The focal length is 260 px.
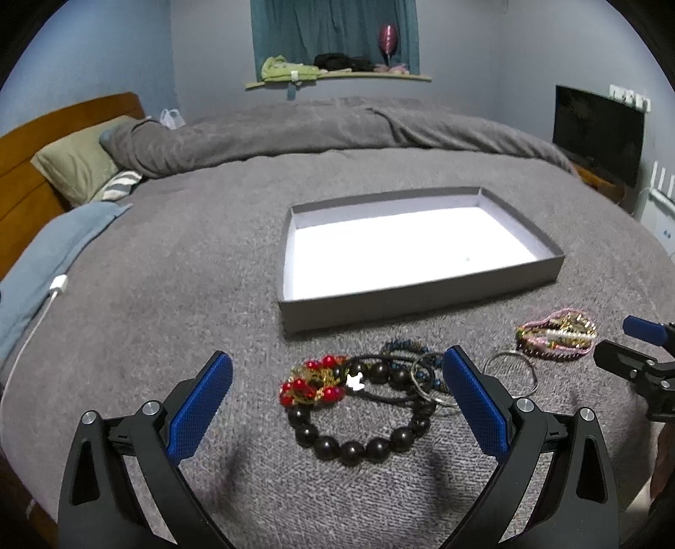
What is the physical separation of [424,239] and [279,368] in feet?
0.73

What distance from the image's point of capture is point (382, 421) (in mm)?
142

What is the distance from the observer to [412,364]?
163 millimetres

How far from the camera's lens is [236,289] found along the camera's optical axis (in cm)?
26.0

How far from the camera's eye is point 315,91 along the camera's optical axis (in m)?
1.79

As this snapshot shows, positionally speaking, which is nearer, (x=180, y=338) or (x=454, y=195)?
(x=180, y=338)

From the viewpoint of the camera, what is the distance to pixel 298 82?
1701mm

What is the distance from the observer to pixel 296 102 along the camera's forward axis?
44.24 inches

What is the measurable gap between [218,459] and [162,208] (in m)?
0.58

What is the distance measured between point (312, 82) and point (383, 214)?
6.925ft

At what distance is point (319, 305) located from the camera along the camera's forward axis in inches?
7.62

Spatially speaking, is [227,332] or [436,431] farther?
[227,332]

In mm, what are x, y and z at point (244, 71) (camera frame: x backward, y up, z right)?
(-1573, 1763, -783)

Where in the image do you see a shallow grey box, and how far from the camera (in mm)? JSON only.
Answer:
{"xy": [422, 296], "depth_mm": 197}

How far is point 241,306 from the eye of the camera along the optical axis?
24.0cm

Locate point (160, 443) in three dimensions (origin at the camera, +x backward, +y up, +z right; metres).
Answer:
(-0.049, -0.045, -0.049)

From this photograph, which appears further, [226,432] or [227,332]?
[227,332]

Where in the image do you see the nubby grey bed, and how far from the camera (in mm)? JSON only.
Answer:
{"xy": [169, 296], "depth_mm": 260}

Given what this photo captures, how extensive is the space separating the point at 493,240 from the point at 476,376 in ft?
0.87
